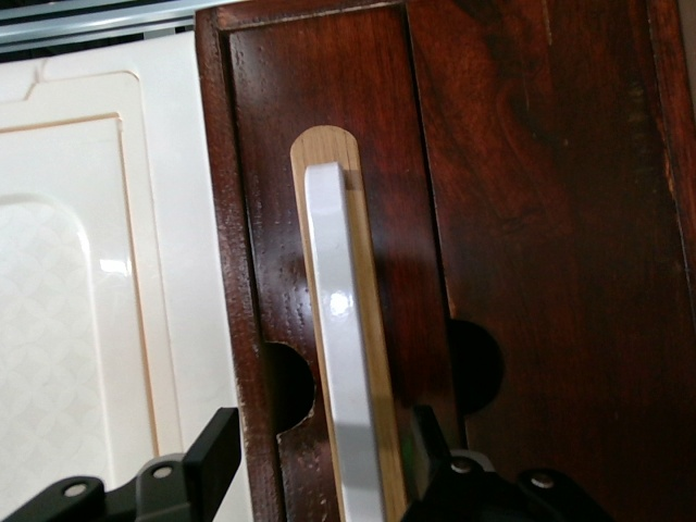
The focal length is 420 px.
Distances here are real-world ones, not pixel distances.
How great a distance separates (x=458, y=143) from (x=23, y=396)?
0.756 ft

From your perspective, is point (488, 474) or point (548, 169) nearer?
point (488, 474)

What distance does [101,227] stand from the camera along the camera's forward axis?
0.632ft

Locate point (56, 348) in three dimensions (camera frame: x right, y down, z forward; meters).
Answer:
(-0.138, 0.038, 0.196)

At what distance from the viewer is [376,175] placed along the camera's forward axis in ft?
0.591

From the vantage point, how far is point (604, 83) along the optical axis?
0.172m

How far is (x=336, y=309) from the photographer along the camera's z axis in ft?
0.493

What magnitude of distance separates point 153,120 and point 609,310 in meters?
0.214

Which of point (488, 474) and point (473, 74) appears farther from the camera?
point (473, 74)

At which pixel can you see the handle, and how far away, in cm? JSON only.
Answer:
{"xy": [346, 360], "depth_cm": 15.0}

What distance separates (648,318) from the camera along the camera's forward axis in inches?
6.73

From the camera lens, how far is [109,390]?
0.193 metres

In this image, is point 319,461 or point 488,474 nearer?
point 488,474

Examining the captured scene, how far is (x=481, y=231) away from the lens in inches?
6.93

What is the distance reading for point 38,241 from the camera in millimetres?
196

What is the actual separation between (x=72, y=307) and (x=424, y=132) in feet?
0.586

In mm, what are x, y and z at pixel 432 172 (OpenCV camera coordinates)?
(34, -40, 178)

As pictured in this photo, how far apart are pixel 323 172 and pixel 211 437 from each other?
0.318 feet
